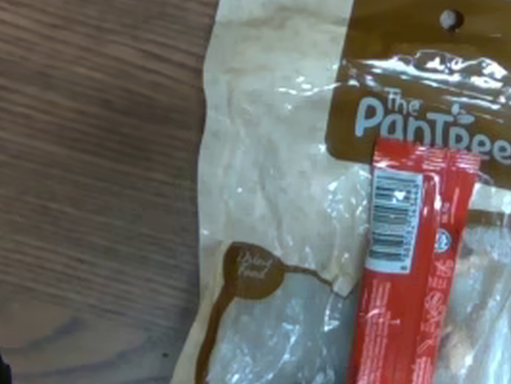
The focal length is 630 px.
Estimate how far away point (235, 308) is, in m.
0.222
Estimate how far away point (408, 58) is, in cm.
20.3
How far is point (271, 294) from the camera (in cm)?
22.2
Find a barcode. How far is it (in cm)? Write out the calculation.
Pixel: (396, 185)
Endpoints: (388, 270), (399, 171)
Span in the image = √((399 - 388)² + (270 - 171)²) = 100 px
Real span ≈ 3.2 cm
Distance = focal length × real span / span in the image = 630 × 3.2 / 100 = 20.2 cm
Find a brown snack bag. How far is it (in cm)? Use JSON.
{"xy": [354, 58], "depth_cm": 20.2}
